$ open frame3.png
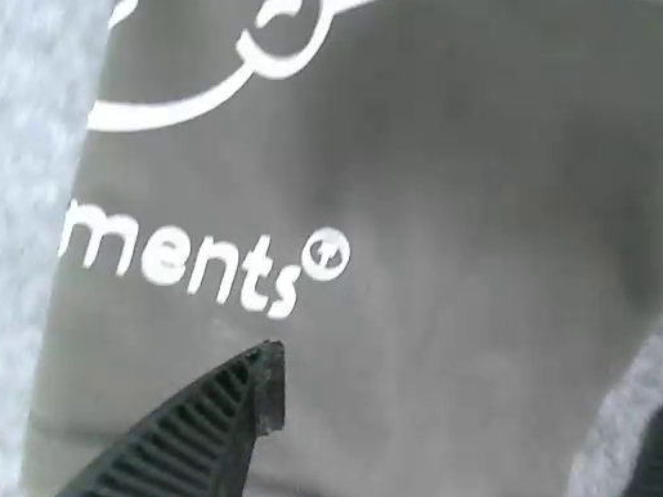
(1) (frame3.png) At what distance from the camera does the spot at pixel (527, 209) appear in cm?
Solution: 16.1 centimeters
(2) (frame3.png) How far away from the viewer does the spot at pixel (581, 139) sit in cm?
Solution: 15.6 centimeters
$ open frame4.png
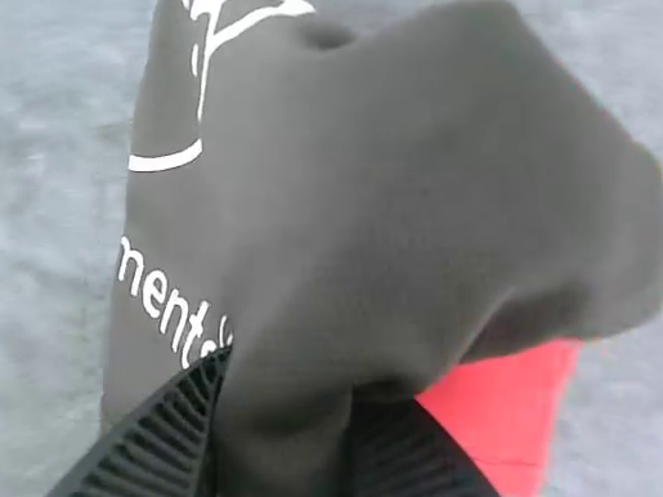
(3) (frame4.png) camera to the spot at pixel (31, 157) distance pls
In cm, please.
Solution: 24.9 centimeters
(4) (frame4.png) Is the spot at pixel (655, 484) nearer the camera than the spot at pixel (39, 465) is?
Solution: no
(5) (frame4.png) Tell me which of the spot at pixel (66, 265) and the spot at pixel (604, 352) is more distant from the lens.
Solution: the spot at pixel (604, 352)
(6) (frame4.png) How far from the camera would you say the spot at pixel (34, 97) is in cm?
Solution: 24.9 centimeters
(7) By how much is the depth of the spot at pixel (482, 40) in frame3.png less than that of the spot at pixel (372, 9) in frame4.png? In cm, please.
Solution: 14.1 centimeters
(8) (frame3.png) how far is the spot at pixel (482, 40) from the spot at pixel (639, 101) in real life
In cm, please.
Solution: 4.3 centimeters
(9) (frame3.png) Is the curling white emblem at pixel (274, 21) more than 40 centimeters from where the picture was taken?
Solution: no
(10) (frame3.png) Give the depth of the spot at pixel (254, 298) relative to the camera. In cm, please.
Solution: 17.5 centimeters
